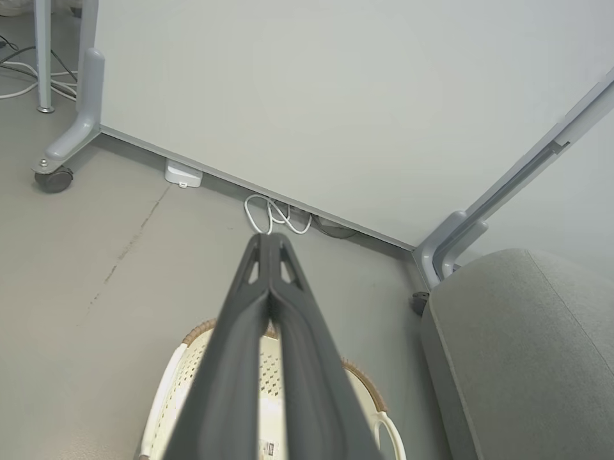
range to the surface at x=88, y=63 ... 23.3 inches.
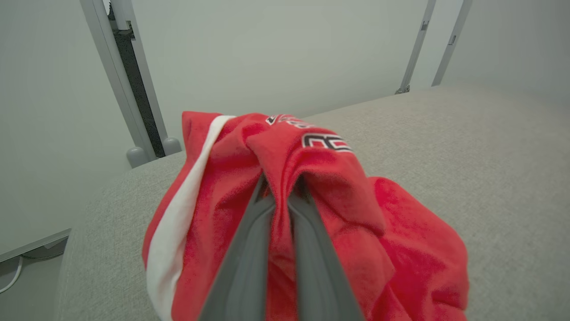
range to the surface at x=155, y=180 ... 10.2 inches.
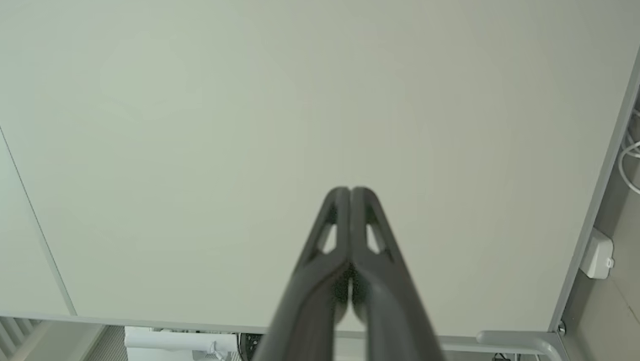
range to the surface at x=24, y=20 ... 27.6 inches.
